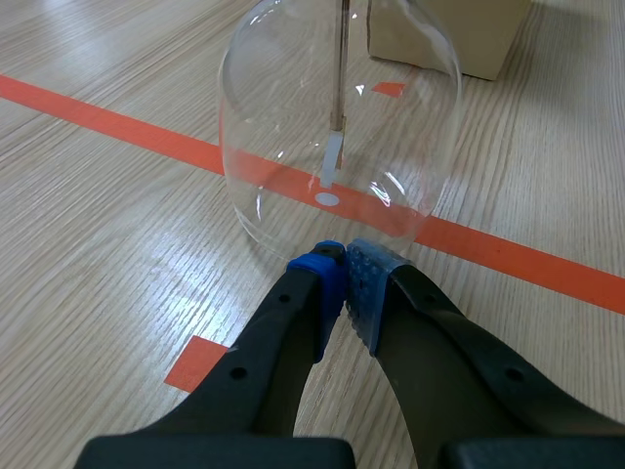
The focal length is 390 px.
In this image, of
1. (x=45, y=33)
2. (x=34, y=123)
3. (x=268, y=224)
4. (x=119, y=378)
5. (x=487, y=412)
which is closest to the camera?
(x=487, y=412)

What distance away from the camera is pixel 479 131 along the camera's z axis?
0.235 meters

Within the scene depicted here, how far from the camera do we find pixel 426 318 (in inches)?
3.28

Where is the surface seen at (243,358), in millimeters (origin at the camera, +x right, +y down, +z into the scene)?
(-13, 21, 70)

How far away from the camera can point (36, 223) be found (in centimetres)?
18.2

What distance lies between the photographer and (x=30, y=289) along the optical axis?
16.0 cm

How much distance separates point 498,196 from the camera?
200 millimetres

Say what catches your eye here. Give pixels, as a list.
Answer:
- pale foil strip [330, 163]
- glass flask [264, 127]

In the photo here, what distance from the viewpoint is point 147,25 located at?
31.7 cm

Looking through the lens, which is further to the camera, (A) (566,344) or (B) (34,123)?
(B) (34,123)

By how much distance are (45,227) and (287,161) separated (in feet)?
0.404

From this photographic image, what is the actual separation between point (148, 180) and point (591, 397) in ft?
0.712

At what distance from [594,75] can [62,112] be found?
14.54 inches

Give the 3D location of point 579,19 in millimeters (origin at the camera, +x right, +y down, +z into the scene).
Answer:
(237, -201, 341)

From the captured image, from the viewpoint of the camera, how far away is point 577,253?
17.7 centimetres

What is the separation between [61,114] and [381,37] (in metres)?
0.222

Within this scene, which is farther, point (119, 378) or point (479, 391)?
point (119, 378)

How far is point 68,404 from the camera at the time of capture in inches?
5.19
